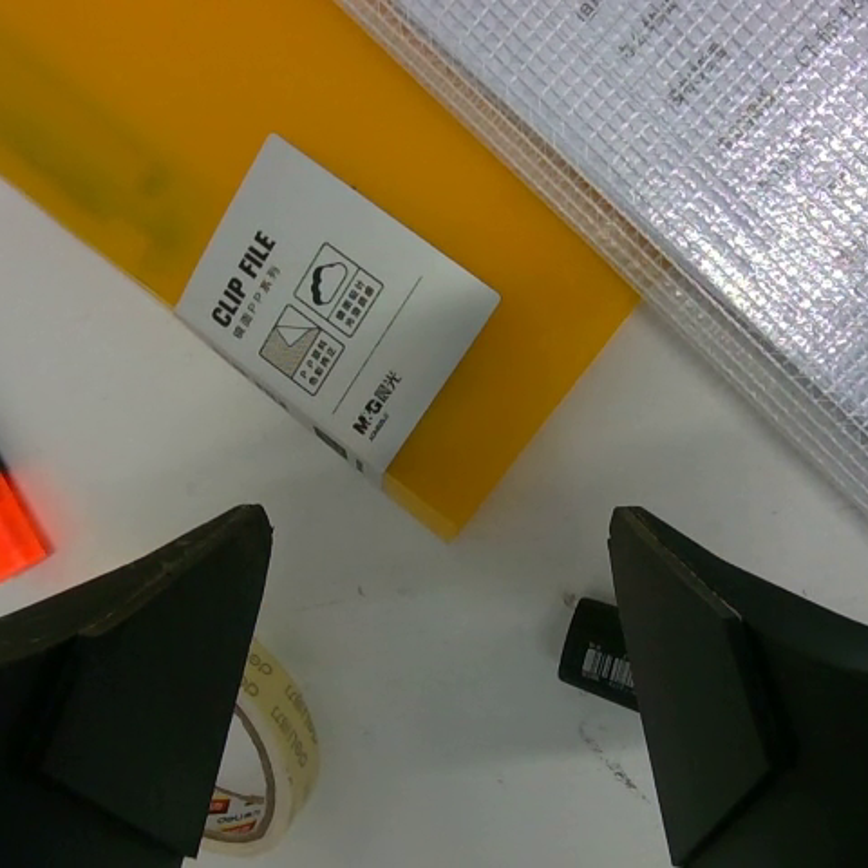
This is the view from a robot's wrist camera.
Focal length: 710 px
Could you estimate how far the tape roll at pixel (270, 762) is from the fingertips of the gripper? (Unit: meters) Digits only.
0.11

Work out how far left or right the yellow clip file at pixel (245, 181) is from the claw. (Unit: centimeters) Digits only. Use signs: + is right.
-5

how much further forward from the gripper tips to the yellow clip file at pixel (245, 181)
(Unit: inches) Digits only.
3

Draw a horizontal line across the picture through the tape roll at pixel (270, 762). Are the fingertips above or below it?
above

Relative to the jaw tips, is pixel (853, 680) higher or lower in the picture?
lower

